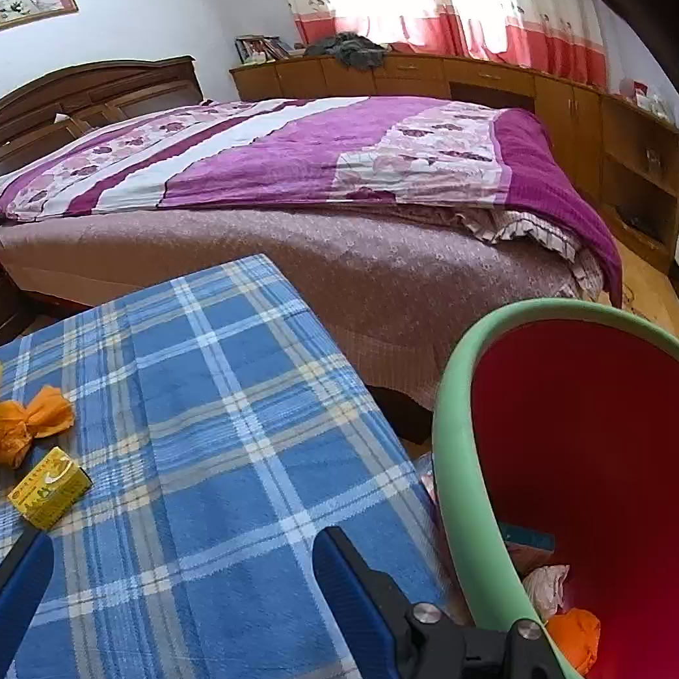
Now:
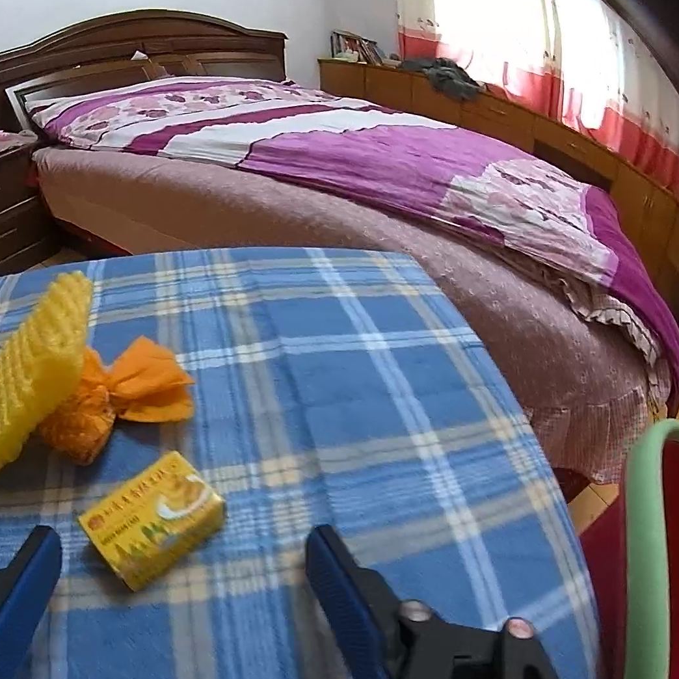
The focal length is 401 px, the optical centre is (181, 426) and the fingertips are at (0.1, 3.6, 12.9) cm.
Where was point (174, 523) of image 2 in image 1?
[53, 485]
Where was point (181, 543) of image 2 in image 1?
[59, 496]
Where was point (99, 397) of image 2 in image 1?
[20, 428]
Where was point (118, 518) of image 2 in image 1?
[26, 489]
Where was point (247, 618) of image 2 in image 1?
[104, 535]
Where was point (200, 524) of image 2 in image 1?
[69, 483]
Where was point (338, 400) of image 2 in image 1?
[168, 390]
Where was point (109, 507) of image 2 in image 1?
[22, 485]
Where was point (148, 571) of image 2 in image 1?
[44, 515]
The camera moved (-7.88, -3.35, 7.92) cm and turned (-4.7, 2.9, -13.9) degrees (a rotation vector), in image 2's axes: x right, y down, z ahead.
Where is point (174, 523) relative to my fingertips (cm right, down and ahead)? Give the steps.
Same point in image 1: (53, 485)
Lens distortion: small
With the camera's turn undone = (53, 485) rotated by (4.7, -2.9, 13.9) degrees = (25, 418)
Parallax in x = 25 - 174 = -149 px
Pixels from centre = 25 - 181 = -156 px
Depth = (focal length * move right - pixels from centre * move ahead) / parallax = (401 * (-7.88) - (-156) * 7.92) / (-149) = (-3159.88 - (-1235.52)) / (-149) = -1924.36 / (-149) = 12.9 cm
Right of the camera = (x - centre x) * depth / focal length = (174 - 181) * 12.9 / 401 = -0.2 cm
Down from the camera = (y - centre y) * depth / focal length = (523 - 426) * 12.9 / 401 = 3.1 cm
Offset = (right, down, depth) - fingertips = (-0.2, 3.1, 12.9) - (0.1, 3.6, 12.9) = (-0.3, -0.5, 0.0) cm
Is that point where the fingertips would close? yes
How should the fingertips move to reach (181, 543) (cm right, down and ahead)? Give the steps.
Same point in image 1: (59, 496)
Lens distortion: small
With the camera's turn undone = (59, 496) rotated by (4.7, -2.9, 13.9) degrees = (28, 430)
Parallax in x = 28 - 181 = -153 px
Pixels from centre = 28 - 181 = -153 px
Depth = (focal length * move right - pixels from centre * move ahead) / parallax = (401 * (-7.88) - (-153) * 7.92) / (-153) = (-3159.88 - (-1211.76)) / (-153) = -1948.12 / (-153) = 12.7 cm
Right of the camera = (x - centre x) * depth / focal length = (181 - 181) * 12.7 / 401 = 0.0 cm
Down from the camera = (y - centre y) * depth / focal length = (543 - 426) * 12.7 / 401 = 3.7 cm
Offset = (right, down, depth) - fingertips = (0.0, 3.7, 12.7) - (0.1, 3.6, 12.9) = (-0.1, 0.1, -0.2) cm
Is that point where the fingertips would close? yes
